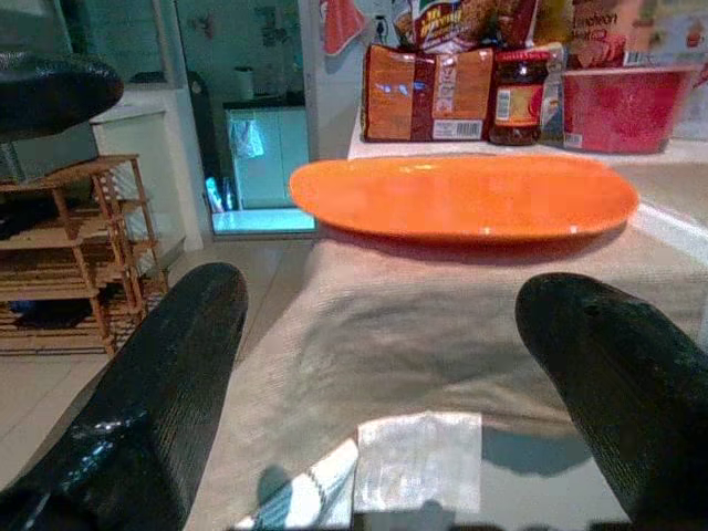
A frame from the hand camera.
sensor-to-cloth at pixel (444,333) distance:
213 millimetres
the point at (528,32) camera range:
546 millimetres
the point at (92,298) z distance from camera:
1256 millimetres
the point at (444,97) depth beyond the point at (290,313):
361 millimetres
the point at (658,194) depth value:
317 millimetres
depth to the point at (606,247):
230 millimetres
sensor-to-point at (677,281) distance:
202 millimetres
